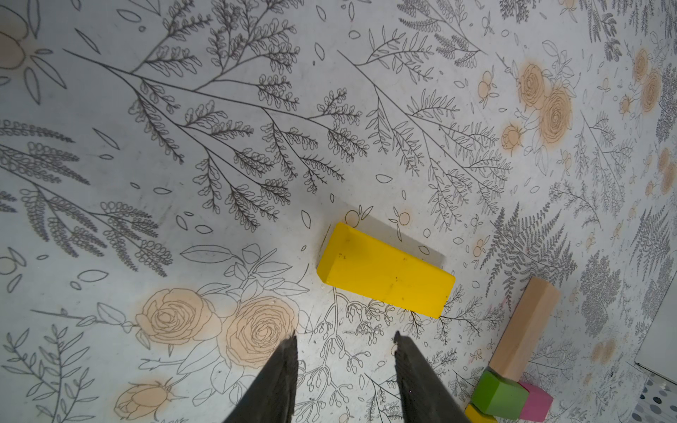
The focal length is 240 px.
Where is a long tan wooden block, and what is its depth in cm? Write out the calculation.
Location: (539, 300)
Edges: (502, 376), (548, 282)
Span in the image = √((548 - 502)² + (376 - 282)²) = 105 px
Physical span ≈ 8.8 cm
Depth = focal length × physical span / span in the image = 240 × 8.8 / 105 = 20.1 cm
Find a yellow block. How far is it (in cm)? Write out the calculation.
Location: (363, 266)
Edges: (375, 299), (397, 249)
Span in the image = √((397 - 375)² + (299 - 249)²) = 55 px
Physical span ≈ 2.9 cm
Depth = focal length × physical span / span in the image = 240 × 2.9 / 55 = 12.7 cm
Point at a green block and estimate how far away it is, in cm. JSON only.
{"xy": [499, 395], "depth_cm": 20.9}
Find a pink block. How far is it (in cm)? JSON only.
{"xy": [539, 401], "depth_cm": 24.7}
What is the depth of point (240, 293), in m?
0.117
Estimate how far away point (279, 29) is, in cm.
10.4
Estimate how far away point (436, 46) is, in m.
0.137
